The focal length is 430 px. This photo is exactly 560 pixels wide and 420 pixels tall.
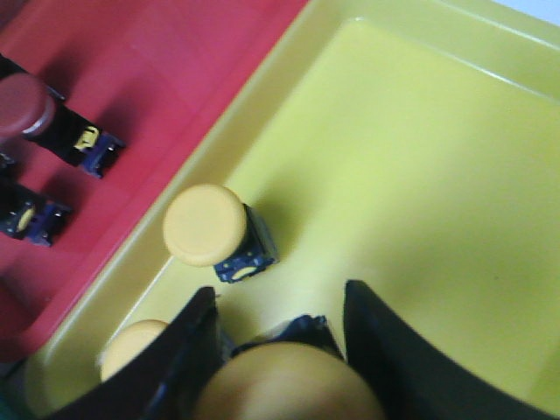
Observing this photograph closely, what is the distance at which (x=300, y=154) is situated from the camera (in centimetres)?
27.3

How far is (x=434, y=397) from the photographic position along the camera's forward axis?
64 millimetres

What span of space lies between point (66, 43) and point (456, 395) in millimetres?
376

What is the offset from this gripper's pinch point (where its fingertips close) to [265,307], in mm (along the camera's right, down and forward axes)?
(-10, 31, 135)

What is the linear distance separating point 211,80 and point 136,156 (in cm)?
7.5

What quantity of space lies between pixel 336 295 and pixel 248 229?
0.064 m

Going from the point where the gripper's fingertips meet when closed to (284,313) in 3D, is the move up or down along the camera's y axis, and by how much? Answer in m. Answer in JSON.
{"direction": "down", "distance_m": 0.033}

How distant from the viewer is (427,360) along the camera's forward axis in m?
0.075

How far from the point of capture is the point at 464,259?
0.234 metres

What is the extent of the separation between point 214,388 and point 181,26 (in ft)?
0.976

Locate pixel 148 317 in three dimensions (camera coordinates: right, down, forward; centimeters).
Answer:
(-8.0, 7.2, 26.8)

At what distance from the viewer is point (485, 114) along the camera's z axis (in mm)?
254

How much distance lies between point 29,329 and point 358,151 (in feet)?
0.714

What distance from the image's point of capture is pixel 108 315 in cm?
26.0

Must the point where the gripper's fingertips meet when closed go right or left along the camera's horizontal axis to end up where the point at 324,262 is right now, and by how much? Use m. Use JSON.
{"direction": "right", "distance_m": 0.024}

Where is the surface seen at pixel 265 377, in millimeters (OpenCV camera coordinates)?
(-2, 33, 81)

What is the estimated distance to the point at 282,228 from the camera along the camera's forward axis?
263mm

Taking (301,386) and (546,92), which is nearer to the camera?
(301,386)

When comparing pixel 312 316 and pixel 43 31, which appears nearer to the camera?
pixel 312 316

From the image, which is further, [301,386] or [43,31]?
[43,31]

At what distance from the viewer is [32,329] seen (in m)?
0.246

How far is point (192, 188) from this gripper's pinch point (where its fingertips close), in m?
0.101

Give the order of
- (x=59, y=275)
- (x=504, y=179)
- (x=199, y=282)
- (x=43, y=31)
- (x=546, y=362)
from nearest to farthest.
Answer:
(x=546, y=362)
(x=504, y=179)
(x=199, y=282)
(x=59, y=275)
(x=43, y=31)

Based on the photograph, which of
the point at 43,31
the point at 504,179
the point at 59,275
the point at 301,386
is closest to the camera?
the point at 301,386

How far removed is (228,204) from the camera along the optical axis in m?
0.194

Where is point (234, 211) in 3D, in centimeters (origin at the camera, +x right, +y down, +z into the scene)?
(-1.9, 0.5, 19.3)
